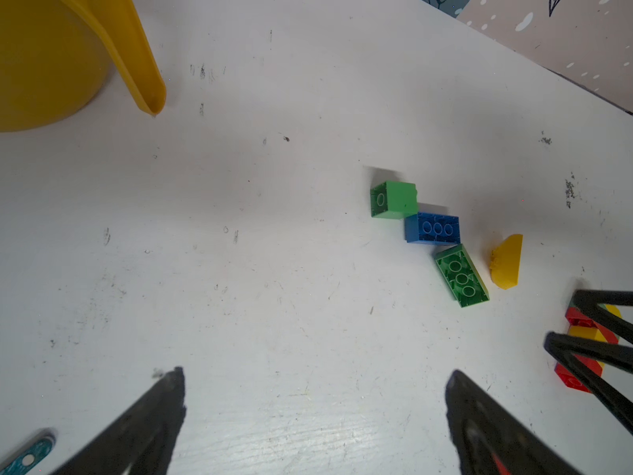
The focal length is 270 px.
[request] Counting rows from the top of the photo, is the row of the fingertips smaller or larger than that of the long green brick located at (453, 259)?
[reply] The row number is larger for the fingertips.
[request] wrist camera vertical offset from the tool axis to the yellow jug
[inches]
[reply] Shift 4.1 inches up to line up.
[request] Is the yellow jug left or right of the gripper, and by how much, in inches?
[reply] From here, 6.3 inches to the left.
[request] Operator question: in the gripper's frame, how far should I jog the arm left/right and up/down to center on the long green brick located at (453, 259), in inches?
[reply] It's 6.5 inches to the right and 3.1 inches down in the gripper's frame.
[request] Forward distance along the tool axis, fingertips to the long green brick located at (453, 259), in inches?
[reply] I'd say 8.0 inches.
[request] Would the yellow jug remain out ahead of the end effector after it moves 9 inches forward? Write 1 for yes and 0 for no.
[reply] 0
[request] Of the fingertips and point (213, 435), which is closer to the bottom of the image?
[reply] Point (213, 435) is nearer the bottom of the image than the fingertips.
